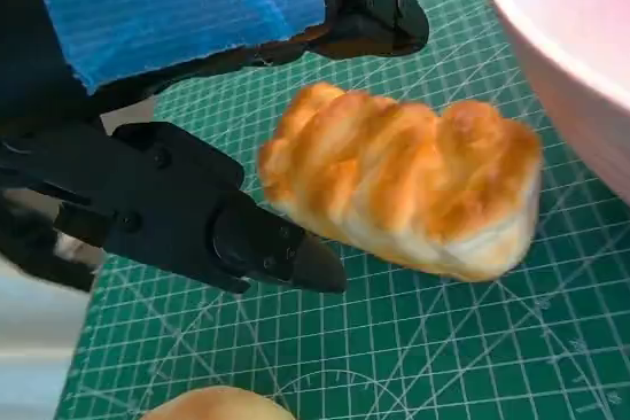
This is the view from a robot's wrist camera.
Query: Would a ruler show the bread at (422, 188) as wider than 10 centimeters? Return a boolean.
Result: False
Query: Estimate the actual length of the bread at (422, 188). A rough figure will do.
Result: About 10 centimeters.
